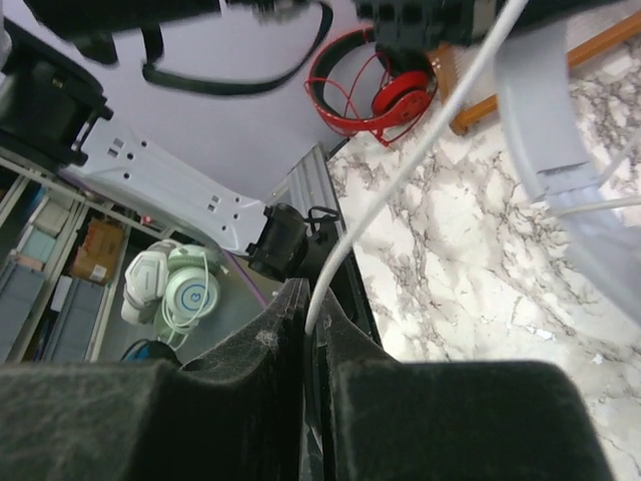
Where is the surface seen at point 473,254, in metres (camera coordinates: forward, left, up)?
(0.408, -0.156, -0.011)

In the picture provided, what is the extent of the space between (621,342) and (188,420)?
1.115 ft

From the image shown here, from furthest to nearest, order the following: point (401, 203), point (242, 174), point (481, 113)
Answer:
point (242, 174) → point (401, 203) → point (481, 113)

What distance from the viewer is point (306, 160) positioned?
0.761 meters

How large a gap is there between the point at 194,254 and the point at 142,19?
685 millimetres

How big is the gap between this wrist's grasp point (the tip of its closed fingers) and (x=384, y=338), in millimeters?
319

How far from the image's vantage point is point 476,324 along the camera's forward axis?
37.3 cm

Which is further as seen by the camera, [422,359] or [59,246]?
[59,246]

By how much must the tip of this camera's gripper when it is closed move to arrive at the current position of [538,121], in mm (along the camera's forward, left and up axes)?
(5, -91, 68)

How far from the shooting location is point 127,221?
8.096 ft

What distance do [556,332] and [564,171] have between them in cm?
21.9

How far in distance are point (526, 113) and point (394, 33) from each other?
6.1cm

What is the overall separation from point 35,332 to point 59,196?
0.921 metres

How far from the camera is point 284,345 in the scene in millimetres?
98

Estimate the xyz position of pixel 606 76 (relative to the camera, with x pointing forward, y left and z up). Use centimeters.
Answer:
(38.4, -28.0, 16.5)

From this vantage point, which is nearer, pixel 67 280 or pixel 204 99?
pixel 204 99

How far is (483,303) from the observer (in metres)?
0.377

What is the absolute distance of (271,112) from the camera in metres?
0.694

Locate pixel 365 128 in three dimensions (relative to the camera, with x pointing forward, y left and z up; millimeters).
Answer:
(573, -61, 167)

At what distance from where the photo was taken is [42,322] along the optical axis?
6.262 ft

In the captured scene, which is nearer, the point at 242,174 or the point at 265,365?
the point at 265,365

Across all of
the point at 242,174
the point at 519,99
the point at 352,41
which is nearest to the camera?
the point at 519,99

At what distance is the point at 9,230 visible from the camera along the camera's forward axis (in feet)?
6.861

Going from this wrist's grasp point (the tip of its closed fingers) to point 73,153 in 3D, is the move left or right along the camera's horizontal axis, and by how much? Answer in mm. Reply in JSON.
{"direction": "left", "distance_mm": 206}

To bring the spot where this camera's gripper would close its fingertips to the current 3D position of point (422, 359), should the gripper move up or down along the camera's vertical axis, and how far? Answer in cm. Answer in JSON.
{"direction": "down", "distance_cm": 9.8}

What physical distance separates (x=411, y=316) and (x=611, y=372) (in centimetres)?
18.8

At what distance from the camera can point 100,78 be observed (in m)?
0.607
